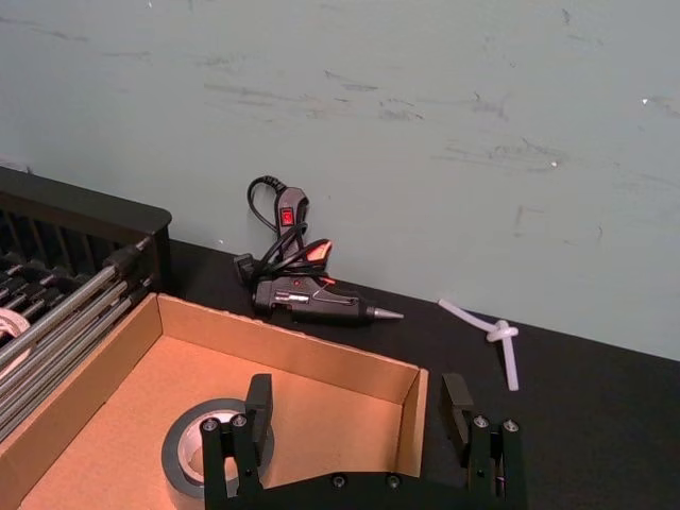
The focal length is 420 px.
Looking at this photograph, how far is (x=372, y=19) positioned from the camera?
0.901ft

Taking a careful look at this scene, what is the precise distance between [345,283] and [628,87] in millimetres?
261

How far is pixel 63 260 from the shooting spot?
334 mm

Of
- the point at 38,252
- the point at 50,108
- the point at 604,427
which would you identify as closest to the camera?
the point at 604,427

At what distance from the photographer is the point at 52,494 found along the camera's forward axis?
0.220 metres

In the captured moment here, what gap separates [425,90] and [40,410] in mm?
301

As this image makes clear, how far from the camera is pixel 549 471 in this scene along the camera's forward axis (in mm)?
268

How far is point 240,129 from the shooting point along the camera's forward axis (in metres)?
0.341

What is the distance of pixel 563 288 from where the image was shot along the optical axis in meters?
0.351

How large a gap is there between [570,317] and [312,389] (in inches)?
9.27

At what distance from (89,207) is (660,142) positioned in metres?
0.391

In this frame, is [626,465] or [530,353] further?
[530,353]

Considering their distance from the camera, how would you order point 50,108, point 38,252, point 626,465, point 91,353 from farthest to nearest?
point 50,108 → point 38,252 → point 626,465 → point 91,353

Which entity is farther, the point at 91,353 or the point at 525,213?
the point at 525,213

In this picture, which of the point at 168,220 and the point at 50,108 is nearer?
the point at 168,220

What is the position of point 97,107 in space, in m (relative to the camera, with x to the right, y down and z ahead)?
(-0.216, -0.135, 0.365)

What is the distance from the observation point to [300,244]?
13.43 inches

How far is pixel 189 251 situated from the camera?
1.362ft

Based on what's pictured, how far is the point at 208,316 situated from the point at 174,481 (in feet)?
0.375

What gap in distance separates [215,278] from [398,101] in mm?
222

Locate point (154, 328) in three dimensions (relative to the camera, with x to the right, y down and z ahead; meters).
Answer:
(-0.138, 0.050, 0.305)

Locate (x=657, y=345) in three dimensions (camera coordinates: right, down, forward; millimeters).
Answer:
(275, 74, 362)

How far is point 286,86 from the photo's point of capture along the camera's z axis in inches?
12.33
